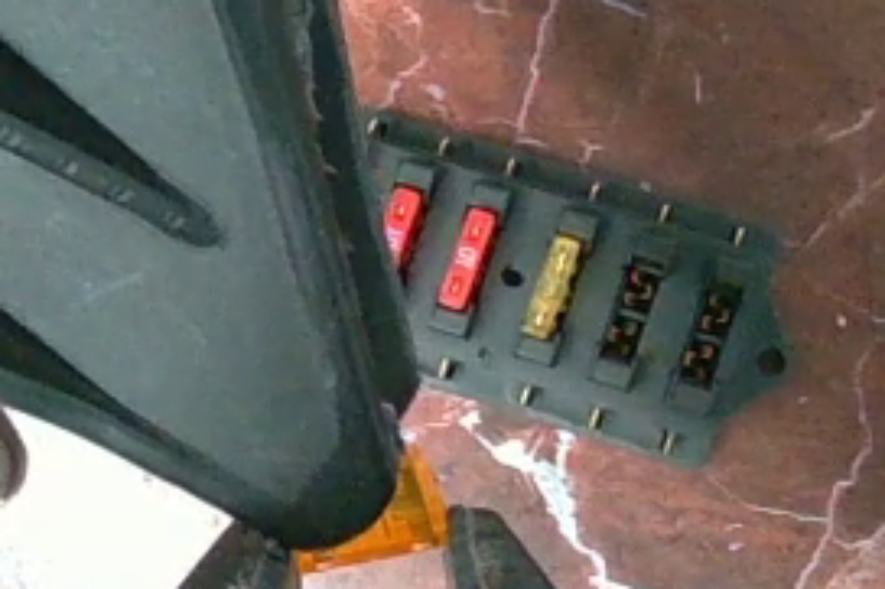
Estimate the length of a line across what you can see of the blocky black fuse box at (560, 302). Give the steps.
Physical size ≈ 4.7 cm
Edge pixels: (527, 410), (598, 180)
Size in pixels = √((598 − 527)² + (410 − 180)²) = 241 px
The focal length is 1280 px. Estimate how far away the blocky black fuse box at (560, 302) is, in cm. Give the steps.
Distance from the camera = focal length × physical size / size in pixels = 1280 × 4.7 / 241 = 25.0 cm
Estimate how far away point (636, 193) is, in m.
0.256
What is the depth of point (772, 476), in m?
0.263
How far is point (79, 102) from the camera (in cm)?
11.0
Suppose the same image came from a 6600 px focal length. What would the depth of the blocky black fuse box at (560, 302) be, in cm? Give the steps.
Distance from the camera = focal length × physical size / size in pixels = 6600 × 4.7 / 241 = 128.7 cm
